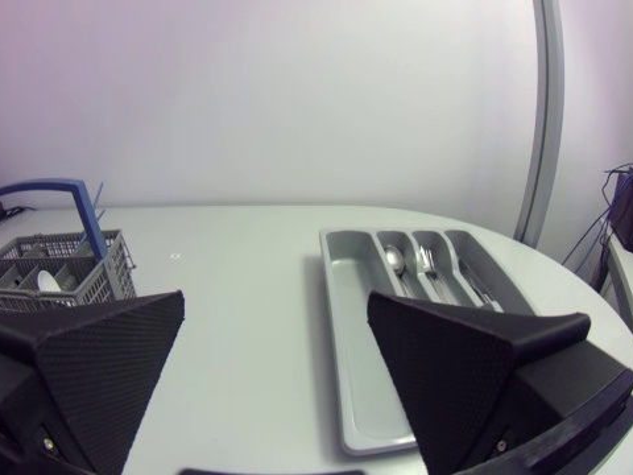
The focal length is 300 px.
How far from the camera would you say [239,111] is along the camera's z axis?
0.66m

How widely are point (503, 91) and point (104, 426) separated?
38.20 inches

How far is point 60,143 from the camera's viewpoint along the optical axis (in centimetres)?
62.6

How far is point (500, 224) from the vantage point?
84.9 cm

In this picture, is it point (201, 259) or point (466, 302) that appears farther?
point (201, 259)

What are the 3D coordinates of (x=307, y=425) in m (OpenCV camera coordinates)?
(-0.003, 0.178, 0.245)

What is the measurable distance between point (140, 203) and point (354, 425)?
79.1 cm

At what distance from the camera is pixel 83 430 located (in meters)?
0.04

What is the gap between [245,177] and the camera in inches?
29.07

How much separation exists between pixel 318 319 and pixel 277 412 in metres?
0.15

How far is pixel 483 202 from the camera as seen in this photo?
81.5cm

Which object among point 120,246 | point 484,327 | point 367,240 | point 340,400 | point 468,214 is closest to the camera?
point 484,327

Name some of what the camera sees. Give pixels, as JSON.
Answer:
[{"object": "spoon", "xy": [396, 259]}, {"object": "fork", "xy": [426, 257]}]

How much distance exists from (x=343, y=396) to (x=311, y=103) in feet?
2.06

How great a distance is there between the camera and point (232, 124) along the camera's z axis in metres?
0.68

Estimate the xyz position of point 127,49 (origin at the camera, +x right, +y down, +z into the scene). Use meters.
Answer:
(-0.470, -0.483, 0.541)

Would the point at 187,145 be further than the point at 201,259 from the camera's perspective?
Yes

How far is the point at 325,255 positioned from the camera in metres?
0.42
